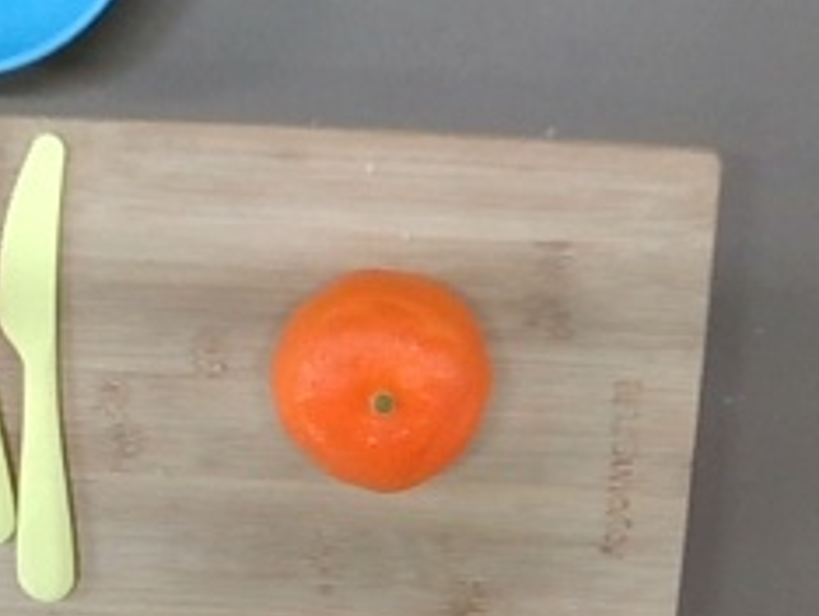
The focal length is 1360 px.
From where this photo was taken, how far away is the cutting board @ <484, 610>?
a: 268 millimetres
b: 137 millimetres
c: 1023 millimetres
d: 524 millimetres
d: 524 millimetres
Please report the distance between the lens and the bumpy round orange.
a: 171 millimetres
b: 440 millimetres
c: 274 millimetres
d: 106 millimetres
b: 440 millimetres
To grasp the bumpy round orange, what opening width is needed?
a: 72 millimetres
b: 24 millimetres
c: 42 millimetres
a: 72 millimetres
